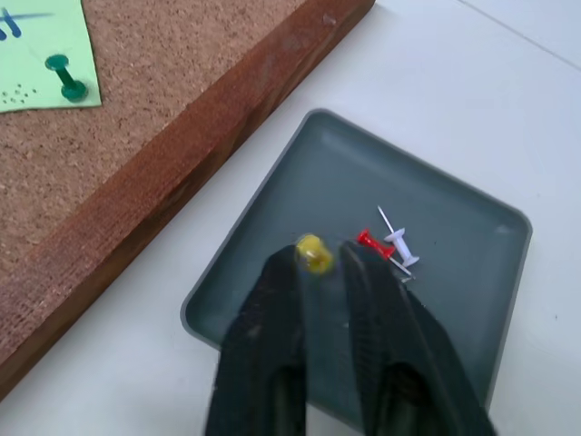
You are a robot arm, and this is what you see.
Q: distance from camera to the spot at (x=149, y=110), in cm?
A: around 12.2 cm
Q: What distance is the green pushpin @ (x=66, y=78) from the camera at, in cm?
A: around 11.3 cm
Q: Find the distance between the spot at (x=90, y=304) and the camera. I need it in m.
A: around 0.105 m
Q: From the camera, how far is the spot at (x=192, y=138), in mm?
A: around 118 mm
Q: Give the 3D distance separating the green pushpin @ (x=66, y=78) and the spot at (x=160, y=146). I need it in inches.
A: around 1.5 in
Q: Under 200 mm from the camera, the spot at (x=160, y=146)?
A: yes
